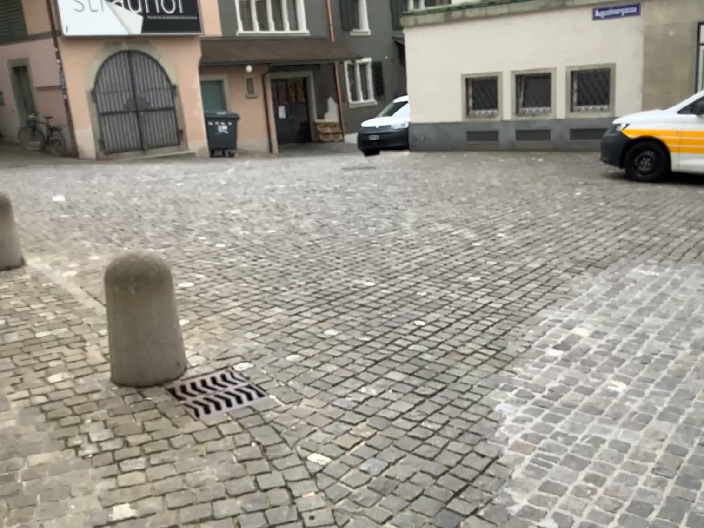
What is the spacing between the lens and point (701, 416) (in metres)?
3.47

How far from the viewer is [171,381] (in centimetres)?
387

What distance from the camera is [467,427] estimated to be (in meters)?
3.31

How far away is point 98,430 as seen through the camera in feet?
10.9

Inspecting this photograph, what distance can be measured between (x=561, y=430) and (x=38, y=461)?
2254 millimetres

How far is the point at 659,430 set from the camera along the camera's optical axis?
3.31m

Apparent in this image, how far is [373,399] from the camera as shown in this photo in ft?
11.8

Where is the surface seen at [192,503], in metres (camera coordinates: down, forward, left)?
(0.89, 2.72, 0.59)

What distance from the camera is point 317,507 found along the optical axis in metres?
2.67

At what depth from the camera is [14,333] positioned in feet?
15.5

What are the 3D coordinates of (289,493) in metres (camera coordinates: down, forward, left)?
(0.87, 2.77, 0.23)

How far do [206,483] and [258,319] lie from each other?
6.58 ft

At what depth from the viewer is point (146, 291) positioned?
3.82m

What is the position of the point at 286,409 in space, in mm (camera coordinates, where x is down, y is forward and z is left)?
(690, 3487, 310)

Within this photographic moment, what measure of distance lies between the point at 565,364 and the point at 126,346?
7.84 ft
